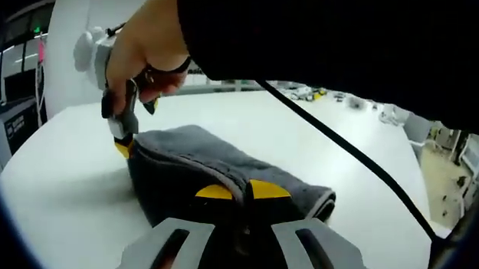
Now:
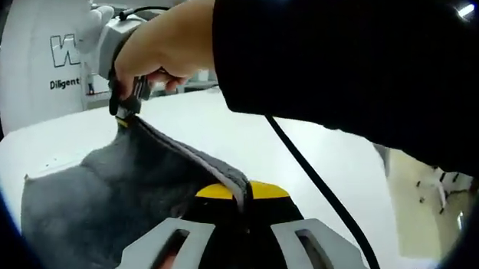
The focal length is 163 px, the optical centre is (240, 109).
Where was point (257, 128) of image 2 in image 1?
[328, 119]
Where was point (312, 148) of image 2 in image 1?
[367, 133]
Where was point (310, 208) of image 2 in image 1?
[373, 158]
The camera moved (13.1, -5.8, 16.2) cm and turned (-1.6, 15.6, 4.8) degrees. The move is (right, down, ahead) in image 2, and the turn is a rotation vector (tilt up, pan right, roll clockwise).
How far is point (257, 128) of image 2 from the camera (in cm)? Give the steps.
Match in image 1: (328, 119)
Lens distortion: too large to triangulate
Depth by eye ≈ 50.0 cm
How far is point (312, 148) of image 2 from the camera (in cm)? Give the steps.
Match in image 1: (367, 133)
Lens distortion: too large to triangulate
Depth by eye ≈ 36.8 cm
